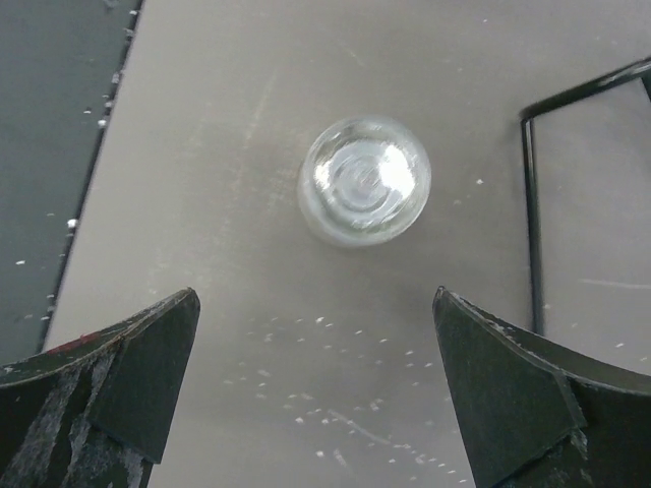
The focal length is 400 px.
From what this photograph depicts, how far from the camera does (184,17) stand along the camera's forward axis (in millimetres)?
198

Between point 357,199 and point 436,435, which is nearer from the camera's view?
point 357,199

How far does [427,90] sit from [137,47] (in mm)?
148

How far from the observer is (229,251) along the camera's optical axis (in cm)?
20.8

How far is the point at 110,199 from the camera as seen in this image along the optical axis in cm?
20.3

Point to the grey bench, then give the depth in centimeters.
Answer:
[255, 61], 20.1 centimeters

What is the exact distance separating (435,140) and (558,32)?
0.086m

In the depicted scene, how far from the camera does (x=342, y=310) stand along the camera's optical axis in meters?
0.212

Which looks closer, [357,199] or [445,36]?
[357,199]

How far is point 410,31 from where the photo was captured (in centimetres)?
20.3

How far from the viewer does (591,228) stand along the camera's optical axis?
214mm

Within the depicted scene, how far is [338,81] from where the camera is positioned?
0.203 m

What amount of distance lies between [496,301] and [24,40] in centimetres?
27.3

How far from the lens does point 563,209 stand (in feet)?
0.697

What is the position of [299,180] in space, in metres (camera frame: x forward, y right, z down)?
(0.206, -0.013, -0.035)

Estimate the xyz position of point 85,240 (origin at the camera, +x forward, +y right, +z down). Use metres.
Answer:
(0.204, -0.124, -0.004)

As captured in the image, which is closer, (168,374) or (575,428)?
(575,428)

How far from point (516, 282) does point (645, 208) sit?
0.266 ft
